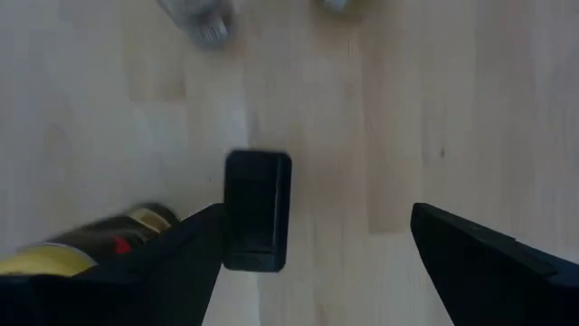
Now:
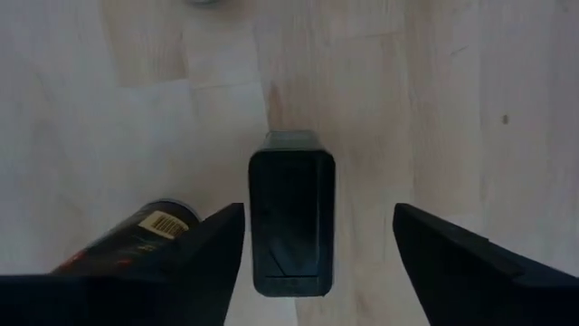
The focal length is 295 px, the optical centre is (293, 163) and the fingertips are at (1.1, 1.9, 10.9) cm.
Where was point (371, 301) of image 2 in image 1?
[327, 304]
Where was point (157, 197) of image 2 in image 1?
[147, 199]
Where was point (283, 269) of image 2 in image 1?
[246, 245]
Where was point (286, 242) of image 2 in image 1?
[249, 223]
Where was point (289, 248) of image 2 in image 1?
[252, 228]
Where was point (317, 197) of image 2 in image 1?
[276, 186]
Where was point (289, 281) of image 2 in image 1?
[250, 256]
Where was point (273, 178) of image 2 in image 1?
[242, 170]
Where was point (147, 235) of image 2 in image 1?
[136, 225]
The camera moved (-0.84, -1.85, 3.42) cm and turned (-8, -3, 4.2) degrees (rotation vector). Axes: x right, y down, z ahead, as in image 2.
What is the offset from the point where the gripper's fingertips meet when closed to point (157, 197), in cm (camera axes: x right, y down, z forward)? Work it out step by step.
Same point in image 1: (147, 199)
Lens distortion: small
Corrected for the turn = (147, 199) rotated by (8, 3, -4.2) degrees = (168, 167)
Disparity in y = 167 - 197 = -30 px
Pixels from centre = 167 - 163 = 4 px
Depth = (focal length × move down - pixels from centre × move ahead) / disparity = (295 × (-1.85) - 4 × 3.42) / (-30) = (-545.75 - 13.68) / (-30) = -559.43 / (-30) = 18.6 cm
Right of the camera = (x - centre x) × depth / focal length = (157 - 293) × 18.6 / 295 = -8.6 cm
Down from the camera = (y - centre y) × depth / focal length = (197 - 163) × 18.6 / 295 = 2.1 cm
Offset = (right, down, depth) - fingertips = (-8.6, 2.1, 18.6) - (1.1, 1.9, 10.9) = (-9.7, 0.2, 7.7) cm
Is that point where the fingertips would close? no
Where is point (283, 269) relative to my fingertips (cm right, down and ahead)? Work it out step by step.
Same point in image 1: (246, 245)
Lens distortion: small
Corrected for the turn = (246, 245) rotated by (8, 3, -4.2) degrees = (267, 204)
Disparity in y = 204 - 269 = -65 px
Pixels from centre = 204 - 163 = 41 px
Depth = (focal length × move down - pixels from centre × move ahead) / disparity = (295 × (-1.85) - 41 × 3.42) / (-65) = (-545.75 - 140.22) / (-65) = -685.97 / (-65) = 10.6 cm
Right of the camera = (x - centre x) × depth / focal length = (283 - 293) × 10.6 / 295 = -0.4 cm
Down from the camera = (y - centre y) × depth / focal length = (269 - 163) × 10.6 / 295 = 3.8 cm
Offset = (right, down, depth) - fingertips = (-0.4, 3.8, 10.6) - (1.1, 1.9, 10.9) = (-1.5, 1.9, -0.3) cm
Is that point where the fingertips would close? maybe
